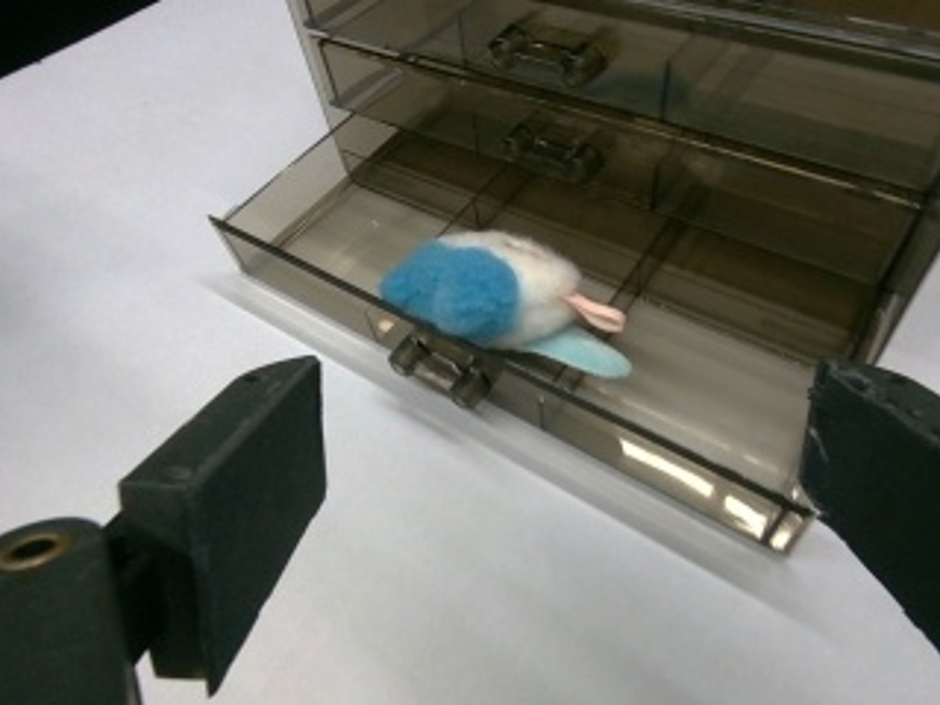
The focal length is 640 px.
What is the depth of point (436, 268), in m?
0.19
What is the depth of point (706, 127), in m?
0.18
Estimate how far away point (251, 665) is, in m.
0.17
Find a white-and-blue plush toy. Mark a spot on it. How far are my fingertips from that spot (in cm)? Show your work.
Where the fingertips would meet: pixel (557, 389), depth ≈ 11.2 cm
White-and-blue plush toy: pixel (483, 286), depth ≈ 18.5 cm
Forward = object depth − fingertip depth = 18.5 − 11.2 = 7.3 cm
Right of the fingertips ≈ -1.6 cm
Down from the fingertips ≈ -2.5 cm
Distance = √(forward² + right² + down²) = √(7.3² + (-1.6)² + (-2.5)²) = 7.9 cm
